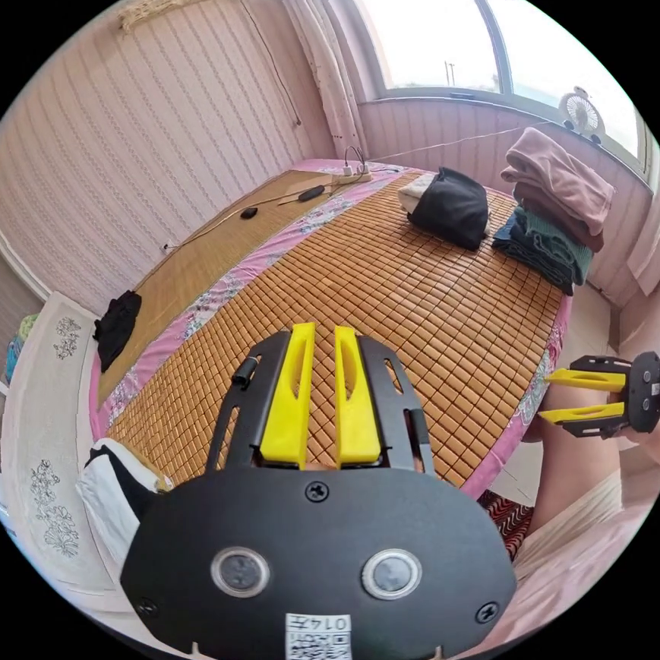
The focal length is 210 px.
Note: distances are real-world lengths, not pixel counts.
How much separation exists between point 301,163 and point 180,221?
40.74 inches

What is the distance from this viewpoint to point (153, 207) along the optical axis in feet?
3.289

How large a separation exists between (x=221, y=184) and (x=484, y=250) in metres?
1.672

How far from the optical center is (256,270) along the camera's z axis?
0.743 meters

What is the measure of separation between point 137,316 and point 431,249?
4.821 ft

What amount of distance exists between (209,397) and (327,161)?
1602 millimetres

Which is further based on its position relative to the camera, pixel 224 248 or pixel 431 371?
pixel 224 248

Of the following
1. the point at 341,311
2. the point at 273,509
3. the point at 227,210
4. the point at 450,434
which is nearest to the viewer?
the point at 273,509

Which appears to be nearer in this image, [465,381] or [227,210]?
[465,381]

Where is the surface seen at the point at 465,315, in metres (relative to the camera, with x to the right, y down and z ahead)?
(0.315, -0.032, 0.436)

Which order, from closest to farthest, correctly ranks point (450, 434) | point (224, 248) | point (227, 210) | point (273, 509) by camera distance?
point (273, 509), point (450, 434), point (224, 248), point (227, 210)

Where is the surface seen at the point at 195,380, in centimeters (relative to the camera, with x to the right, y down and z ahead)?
(-40.1, 15.2, 55.3)

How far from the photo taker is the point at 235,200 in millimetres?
1361

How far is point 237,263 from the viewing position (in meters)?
0.822

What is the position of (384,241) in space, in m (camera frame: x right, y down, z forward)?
(0.176, -0.284, 0.636)

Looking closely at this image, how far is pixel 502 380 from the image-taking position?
34.1 cm

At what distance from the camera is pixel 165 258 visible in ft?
3.966

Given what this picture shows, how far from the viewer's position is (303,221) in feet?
2.766

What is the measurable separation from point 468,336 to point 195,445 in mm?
709

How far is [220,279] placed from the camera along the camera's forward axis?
800 mm

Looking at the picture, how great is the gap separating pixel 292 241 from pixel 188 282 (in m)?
0.566

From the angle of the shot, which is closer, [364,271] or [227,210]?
[364,271]

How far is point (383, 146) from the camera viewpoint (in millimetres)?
1280
